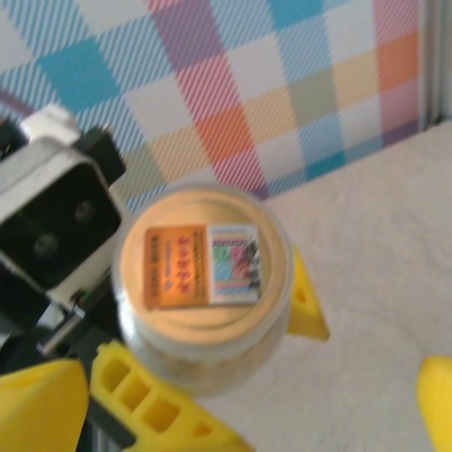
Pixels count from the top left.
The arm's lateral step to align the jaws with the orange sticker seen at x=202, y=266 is 0.011 m left.
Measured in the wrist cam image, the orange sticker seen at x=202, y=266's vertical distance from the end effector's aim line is 0.029 m up.
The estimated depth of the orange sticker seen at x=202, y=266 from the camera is 0.083 m.
